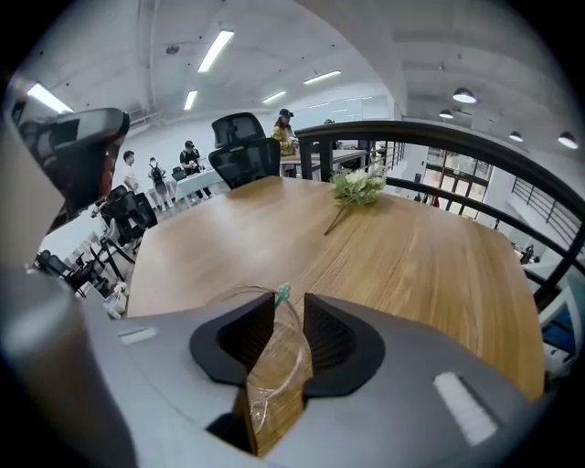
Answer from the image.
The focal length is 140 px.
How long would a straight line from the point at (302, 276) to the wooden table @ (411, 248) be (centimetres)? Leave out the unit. 24.1
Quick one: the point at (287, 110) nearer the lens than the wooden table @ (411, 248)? no
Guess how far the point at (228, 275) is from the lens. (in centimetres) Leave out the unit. 25.1
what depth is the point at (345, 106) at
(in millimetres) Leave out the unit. 3483
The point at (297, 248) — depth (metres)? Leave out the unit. 0.293
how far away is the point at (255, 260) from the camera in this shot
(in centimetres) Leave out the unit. 27.6
